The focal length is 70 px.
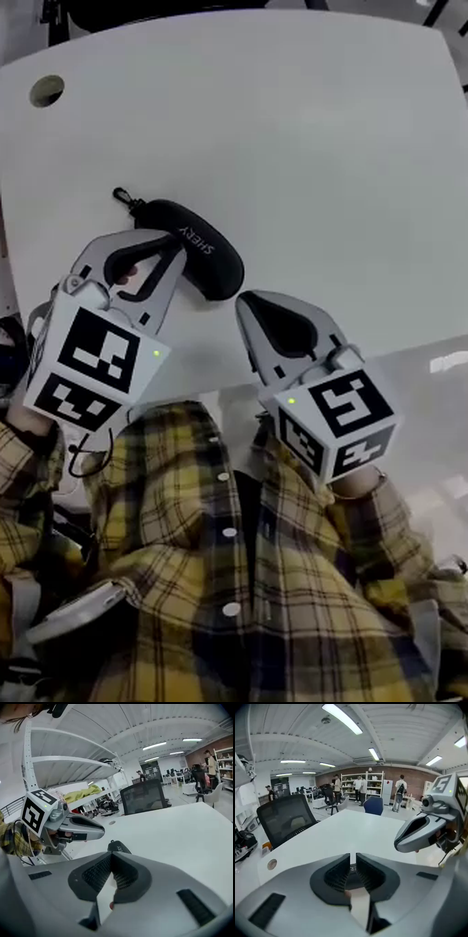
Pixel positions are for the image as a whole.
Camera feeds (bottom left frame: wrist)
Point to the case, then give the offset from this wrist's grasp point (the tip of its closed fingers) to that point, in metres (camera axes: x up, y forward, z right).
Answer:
[119, 847], offset (-0.042, 0.117, 0.024)

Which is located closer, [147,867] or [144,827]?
[147,867]

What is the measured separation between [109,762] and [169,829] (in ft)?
4.355

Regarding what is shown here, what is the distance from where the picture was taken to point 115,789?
104.1cm

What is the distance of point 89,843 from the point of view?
1.295 ft

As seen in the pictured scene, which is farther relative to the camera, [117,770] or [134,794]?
[117,770]

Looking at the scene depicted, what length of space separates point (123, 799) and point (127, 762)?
503.6 centimetres

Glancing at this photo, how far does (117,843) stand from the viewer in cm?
25.2

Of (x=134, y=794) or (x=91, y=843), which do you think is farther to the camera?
(x=134, y=794)

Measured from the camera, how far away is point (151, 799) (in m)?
0.700

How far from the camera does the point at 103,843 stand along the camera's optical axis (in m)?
0.362

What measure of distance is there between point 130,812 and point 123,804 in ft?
0.444

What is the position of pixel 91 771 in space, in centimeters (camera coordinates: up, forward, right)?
(84.4, 97.7, -42.4)

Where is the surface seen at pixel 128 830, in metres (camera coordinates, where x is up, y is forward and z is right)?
(-0.056, 0.390, 0.069)

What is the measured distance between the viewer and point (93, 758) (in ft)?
3.794

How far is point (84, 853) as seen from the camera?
1.068ft

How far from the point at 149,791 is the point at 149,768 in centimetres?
524.8

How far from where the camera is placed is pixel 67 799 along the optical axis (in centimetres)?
59.5
